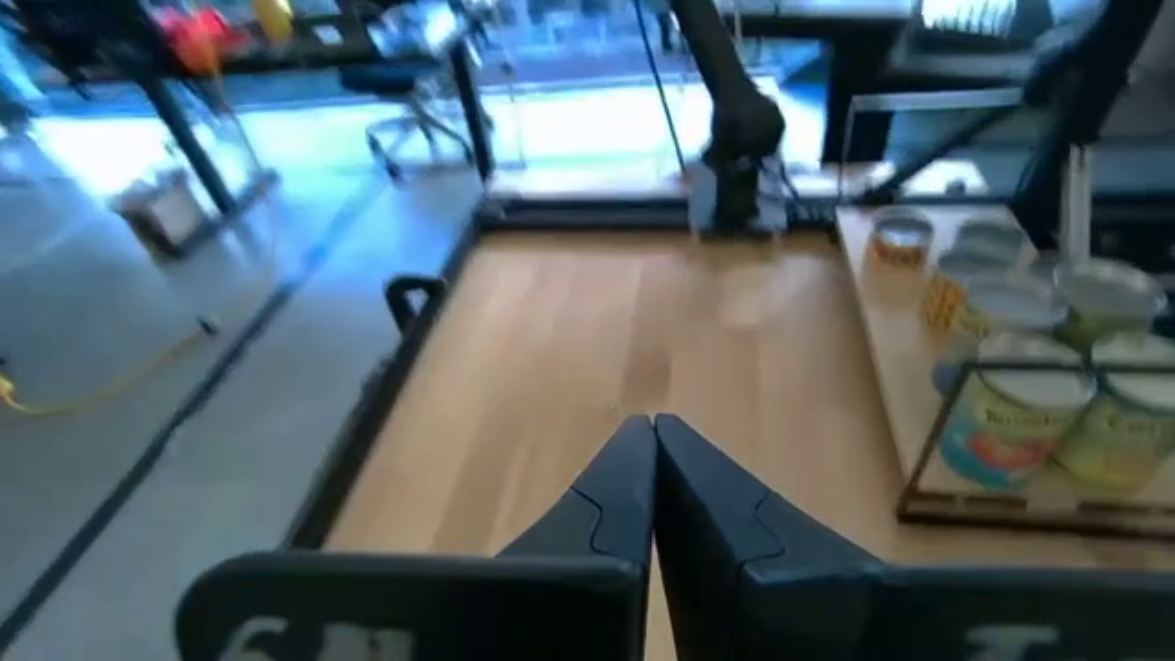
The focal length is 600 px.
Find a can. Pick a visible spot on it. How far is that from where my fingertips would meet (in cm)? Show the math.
Where the fingertips would meet: at (648, 440), depth ≈ 11.0 cm
Can: at (1018, 406), depth ≈ 38.6 cm
Ahead = object depth - fingertip depth = 38.6 - 11.0 = 27.6 cm
Right of the fingertips ≈ 26.9 cm
Down from the fingertips ≈ 2.7 cm
Distance = √(ahead² + right² + down²) = √(27.6² + 26.9² + 2.7²) = 38.6 cm
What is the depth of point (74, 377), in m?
2.09
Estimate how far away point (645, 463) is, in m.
0.08
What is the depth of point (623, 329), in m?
0.69
